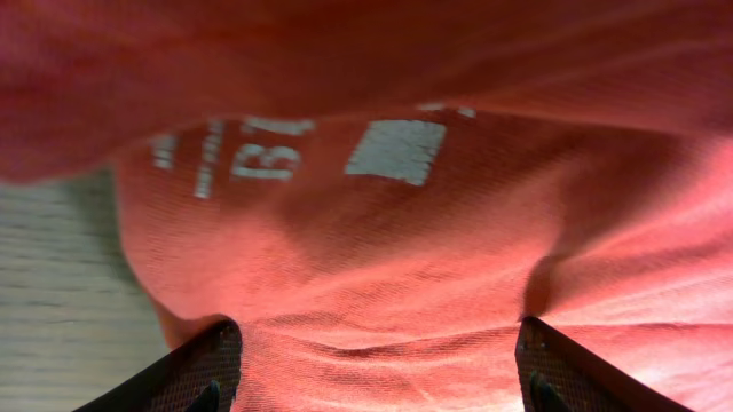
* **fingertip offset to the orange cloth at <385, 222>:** right 0 centimeters, then up 3 centimeters, then back 0 centimeters
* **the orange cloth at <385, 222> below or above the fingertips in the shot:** above
